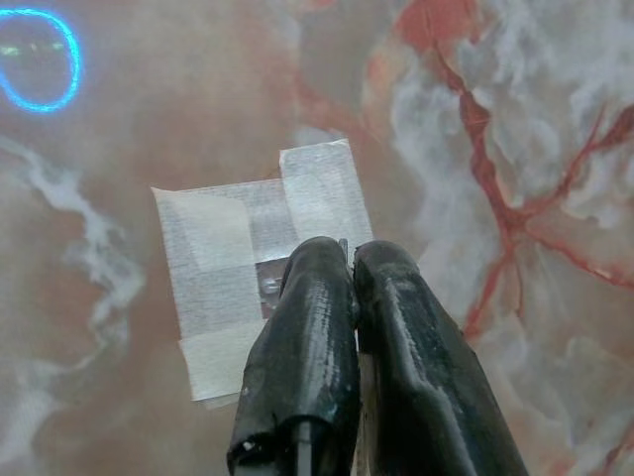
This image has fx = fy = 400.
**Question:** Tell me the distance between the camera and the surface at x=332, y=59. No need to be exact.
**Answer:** approx. 0.17 m

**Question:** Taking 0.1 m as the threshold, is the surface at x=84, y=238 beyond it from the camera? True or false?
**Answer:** true

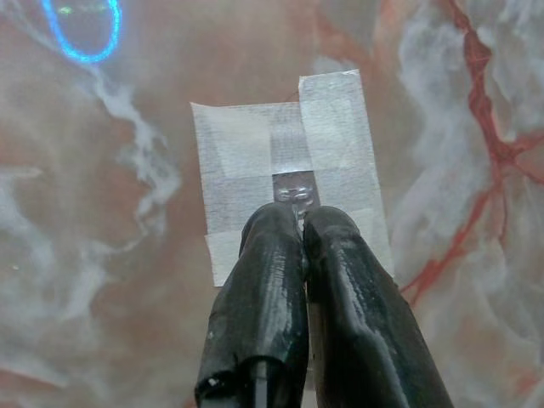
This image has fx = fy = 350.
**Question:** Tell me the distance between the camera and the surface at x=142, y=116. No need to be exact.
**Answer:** approx. 0.15 m

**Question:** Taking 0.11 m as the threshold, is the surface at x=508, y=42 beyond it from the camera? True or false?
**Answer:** true

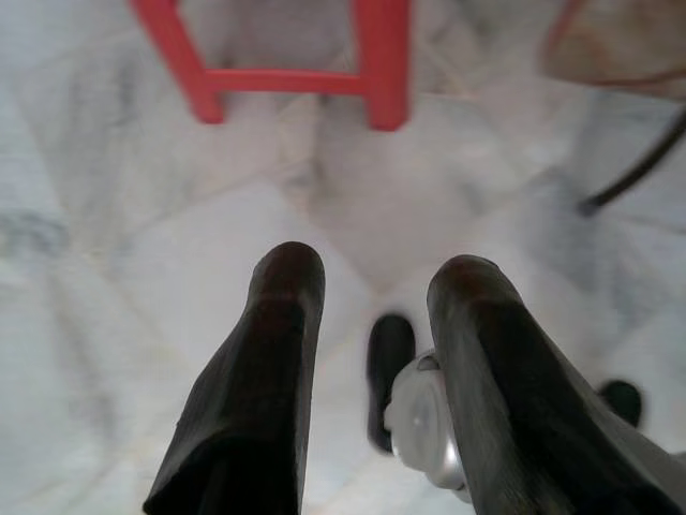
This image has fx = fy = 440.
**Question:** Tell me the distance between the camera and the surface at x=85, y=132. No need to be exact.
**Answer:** approx. 0.70 m

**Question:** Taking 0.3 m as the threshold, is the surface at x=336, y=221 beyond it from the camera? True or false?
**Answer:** true

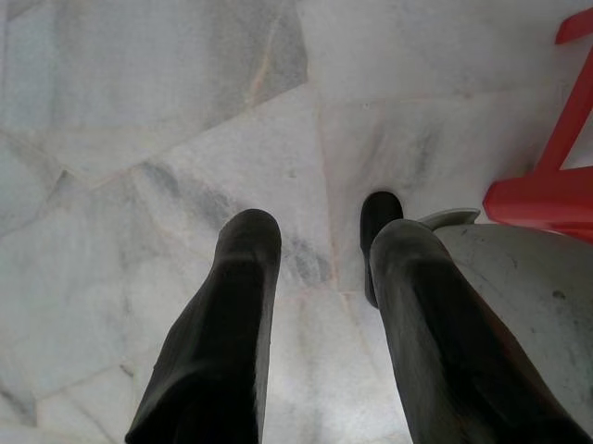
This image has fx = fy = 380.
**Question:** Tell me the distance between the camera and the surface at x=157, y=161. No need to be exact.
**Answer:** approx. 0.65 m

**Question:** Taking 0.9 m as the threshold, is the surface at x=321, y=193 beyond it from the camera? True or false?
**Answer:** false

